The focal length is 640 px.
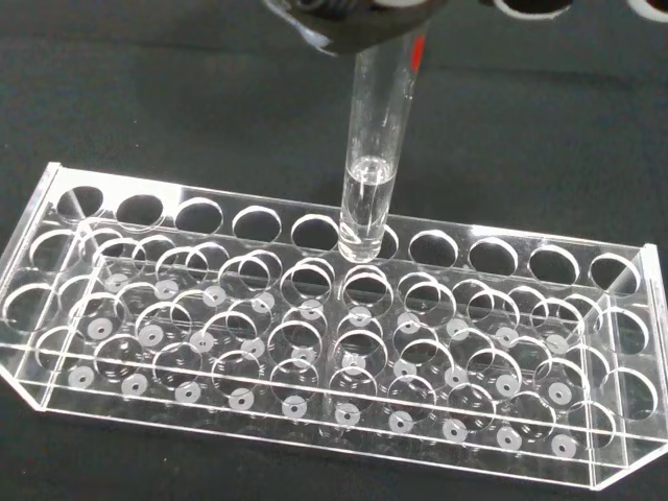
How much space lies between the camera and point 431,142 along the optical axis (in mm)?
375

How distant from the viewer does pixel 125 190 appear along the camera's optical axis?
25.9cm

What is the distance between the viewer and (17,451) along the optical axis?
268mm

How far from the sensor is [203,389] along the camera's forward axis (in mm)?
284

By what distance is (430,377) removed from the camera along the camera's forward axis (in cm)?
28.7

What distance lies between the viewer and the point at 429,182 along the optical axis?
0.359 metres

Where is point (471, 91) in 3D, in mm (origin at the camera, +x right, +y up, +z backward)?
(84, 100, -401)

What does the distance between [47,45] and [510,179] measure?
293mm

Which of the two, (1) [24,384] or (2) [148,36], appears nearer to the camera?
(1) [24,384]

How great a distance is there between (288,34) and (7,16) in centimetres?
17.9

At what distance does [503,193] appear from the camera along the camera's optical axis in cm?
35.8

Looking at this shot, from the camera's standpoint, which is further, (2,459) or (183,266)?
(183,266)

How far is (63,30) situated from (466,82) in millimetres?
256

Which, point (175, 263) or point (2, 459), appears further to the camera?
point (175, 263)

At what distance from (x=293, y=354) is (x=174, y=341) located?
5.6cm

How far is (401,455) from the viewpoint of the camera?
276 millimetres

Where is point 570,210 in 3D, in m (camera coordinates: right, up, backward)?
(0.129, 0.023, -0.355)
